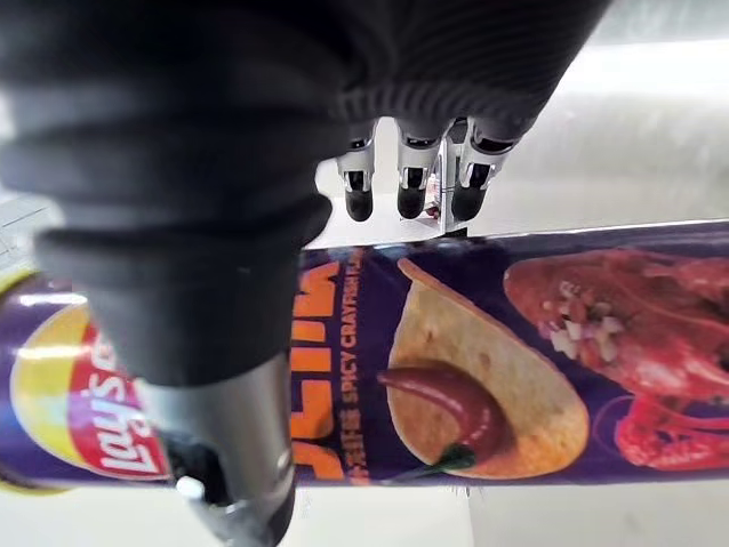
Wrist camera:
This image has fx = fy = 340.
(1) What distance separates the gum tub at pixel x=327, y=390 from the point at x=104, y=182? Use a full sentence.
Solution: No gum tub in view, so I can't say.
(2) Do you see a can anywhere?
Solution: yes
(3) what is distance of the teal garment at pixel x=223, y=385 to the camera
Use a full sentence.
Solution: I can't see the teal garment here.
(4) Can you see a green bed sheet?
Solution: no
